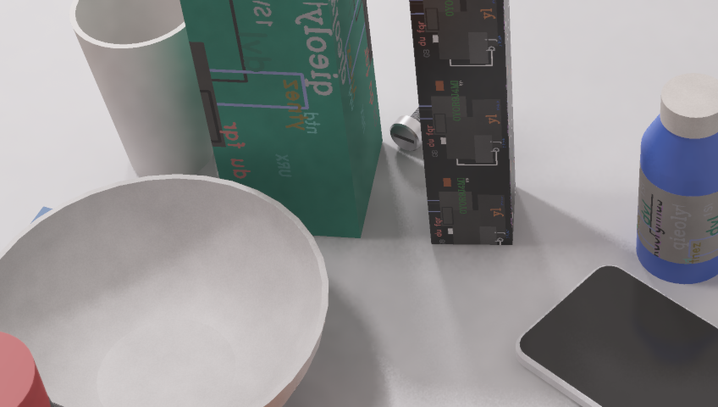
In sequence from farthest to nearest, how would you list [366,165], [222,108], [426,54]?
[366,165]
[222,108]
[426,54]

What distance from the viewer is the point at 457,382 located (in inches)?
29.43

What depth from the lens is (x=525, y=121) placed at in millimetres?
867

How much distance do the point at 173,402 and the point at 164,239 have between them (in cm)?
8.9

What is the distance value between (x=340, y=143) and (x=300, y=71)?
0.048 m

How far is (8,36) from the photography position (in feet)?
3.156

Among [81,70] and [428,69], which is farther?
[81,70]

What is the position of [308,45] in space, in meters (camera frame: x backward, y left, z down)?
(-0.726, 0.023, -0.072)

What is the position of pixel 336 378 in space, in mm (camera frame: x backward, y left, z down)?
(-756, 11, 83)

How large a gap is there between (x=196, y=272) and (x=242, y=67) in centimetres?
11.4

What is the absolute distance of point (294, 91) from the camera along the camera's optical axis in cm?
74.9

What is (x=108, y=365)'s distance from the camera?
77.0 centimetres

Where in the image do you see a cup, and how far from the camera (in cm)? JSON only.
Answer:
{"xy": [146, 81], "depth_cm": 79.9}

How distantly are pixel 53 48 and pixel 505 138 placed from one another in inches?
12.87

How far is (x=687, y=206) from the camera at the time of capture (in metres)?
0.737

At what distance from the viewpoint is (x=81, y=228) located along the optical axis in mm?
785

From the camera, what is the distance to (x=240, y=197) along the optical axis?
0.776 m

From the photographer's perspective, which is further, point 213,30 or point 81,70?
point 81,70
